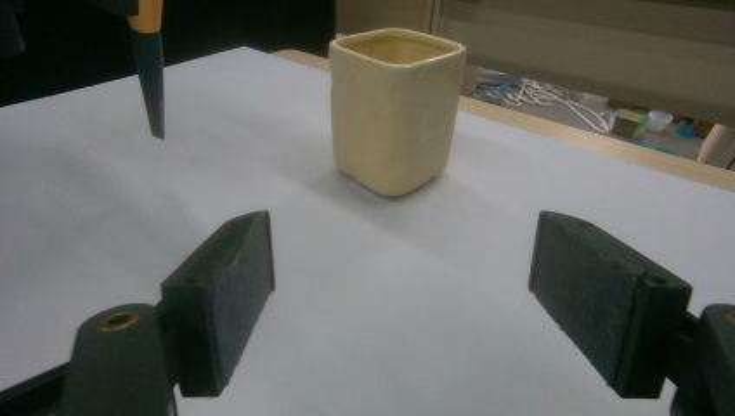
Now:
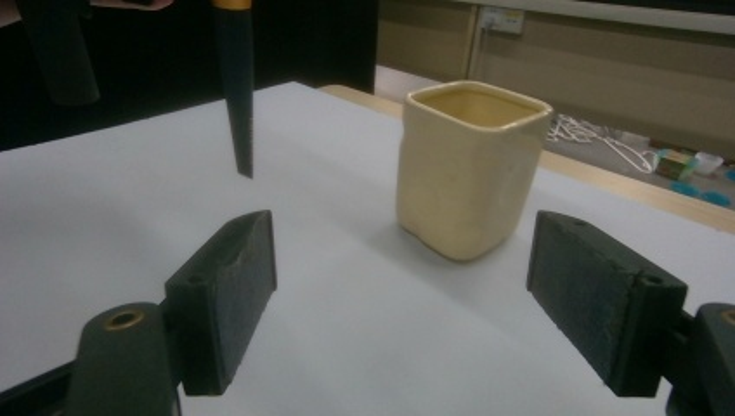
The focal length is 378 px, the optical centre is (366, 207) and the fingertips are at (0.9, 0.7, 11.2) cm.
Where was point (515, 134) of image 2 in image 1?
[427, 71]
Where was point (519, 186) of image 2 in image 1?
[440, 123]
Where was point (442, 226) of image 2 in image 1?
[373, 164]
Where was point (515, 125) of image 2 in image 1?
[427, 62]
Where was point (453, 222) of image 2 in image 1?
[382, 160]
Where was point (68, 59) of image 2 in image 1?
out of view
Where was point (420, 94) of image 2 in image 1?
[346, 40]
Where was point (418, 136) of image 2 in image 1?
[342, 79]
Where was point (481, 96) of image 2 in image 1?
[406, 42]
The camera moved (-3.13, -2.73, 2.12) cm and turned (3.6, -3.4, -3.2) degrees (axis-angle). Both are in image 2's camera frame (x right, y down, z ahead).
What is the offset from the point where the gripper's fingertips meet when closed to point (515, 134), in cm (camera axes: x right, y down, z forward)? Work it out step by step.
Match in image 1: (427, 71)
Lens distortion: small
Corrected for the turn = (427, 71) rotated by (-3.6, 3.4, 3.2) degrees = (456, 100)
Parallax in x = 456 − 515 = -59 px
Pixels from centre = 456 − 366 = 90 px
Depth = (focal length × move right − pixels from centre × move ahead) ÷ parallax = (378 × (-3.13) − 90 × 2.12) ÷ (-59) = (-1183.14 − 190.8) ÷ (-59) = -1373.94 ÷ (-59) = 23.3 cm
Right of the camera = (x − centre x) × depth ÷ focal length = (515 − 366) × 23.3 ÷ 378 = 9.2 cm
Down from the camera = (y − centre y) × depth ÷ focal length = (134 − 207) × 23.3 ÷ 378 = -4.5 cm
From the fingertips = (right, down, depth) − fingertips = (9.2, -4.5, 23.3) − (0.9, 0.7, 11.2) = (8.3, -5.2, 12.1) cm
Would the fingertips close on that exact spot? no
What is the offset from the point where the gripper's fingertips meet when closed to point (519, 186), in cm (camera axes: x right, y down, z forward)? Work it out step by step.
Match in image 1: (440, 123)
Lens distortion: small
Corrected for the turn = (440, 123) rotated by (-3.6, 3.4, 3.2) degrees = (467, 152)
Parallax in x = 467 − 519 = -52 px
Pixels from centre = 467 − 366 = 101 px
Depth = (focal length × move right − pixels from centre × move ahead) ÷ parallax = (378 × (-3.13) − 101 × 2.12) ÷ (-52) = (-1183.14 − 214.12) ÷ (-52) = -1397.26 ÷ (-52) = 26.9 cm
Right of the camera = (x − centre x) × depth ÷ focal length = (519 − 366) × 26.9 ÷ 378 = 10.9 cm
Down from the camera = (y − centre y) × depth ÷ focal length = (186 − 207) × 26.9 ÷ 378 = -1.5 cm
From the fingertips = (right, down, depth) − fingertips = (10.9, -1.5, 26.9) − (0.9, 0.7, 11.2) = (10.0, -2.2, 15.7) cm
Would the fingertips close on that exact spot? no
